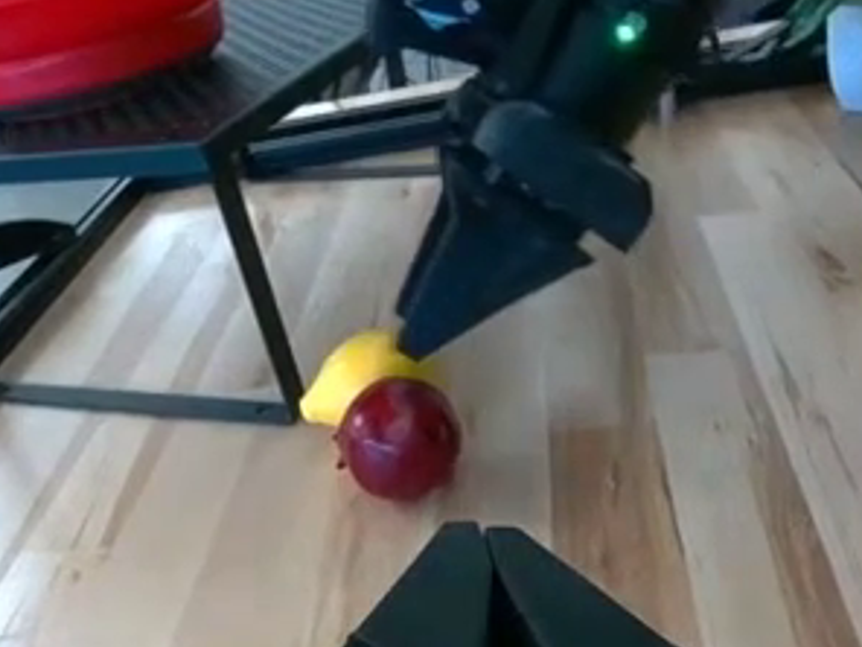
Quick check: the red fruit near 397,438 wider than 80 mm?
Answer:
No
